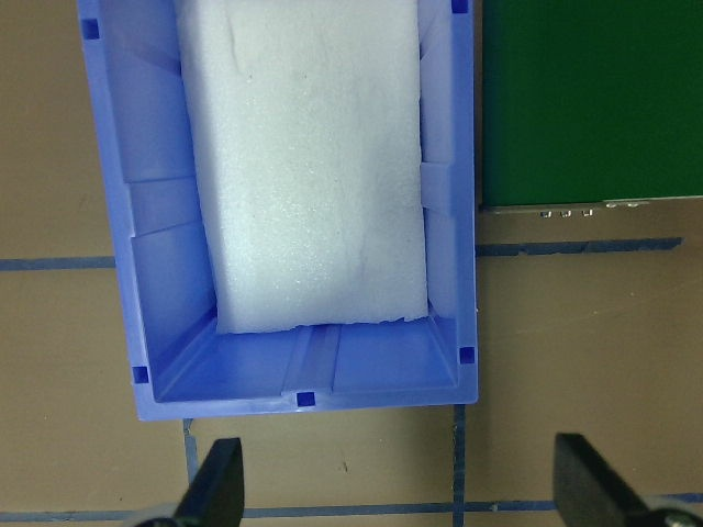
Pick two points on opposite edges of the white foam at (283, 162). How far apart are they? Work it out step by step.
Real size ≈ 16.6 cm
Edges: (197, 166), (419, 156)
Size in pixels = sqrt((419 - 197)^2 + (166 - 156)^2) = 222 px
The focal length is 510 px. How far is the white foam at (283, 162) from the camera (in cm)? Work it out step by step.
Distance from the camera = focal length * real size / size in pixels = 510 * 16.6 / 222 = 38.1 cm
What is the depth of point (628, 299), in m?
0.436
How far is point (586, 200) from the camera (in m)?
0.350
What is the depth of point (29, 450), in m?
0.470
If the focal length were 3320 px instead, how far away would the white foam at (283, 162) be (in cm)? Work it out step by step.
Distance from the camera = focal length * real size / size in pixels = 3320 * 16.6 / 222 = 248.3 cm
